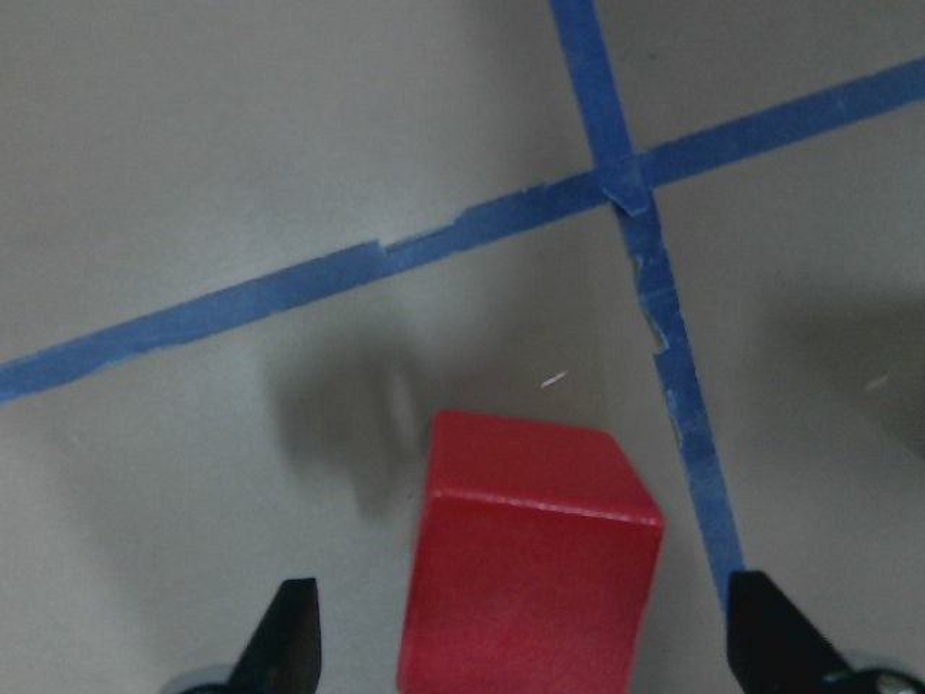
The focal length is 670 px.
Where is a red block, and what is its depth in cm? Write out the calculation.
Pixel: (529, 564)
Opposite edges: (416, 549), (652, 584)
Apparent size = sqrt((652 - 416)^2 + (584 - 549)^2) = 239 px
Actual size ≈ 4.9 cm
Depth = focal length * actual size / apparent size = 670 * 4.9 / 239 = 13.7 cm
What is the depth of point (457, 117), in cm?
16.2
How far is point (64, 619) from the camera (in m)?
0.190
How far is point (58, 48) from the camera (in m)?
0.155
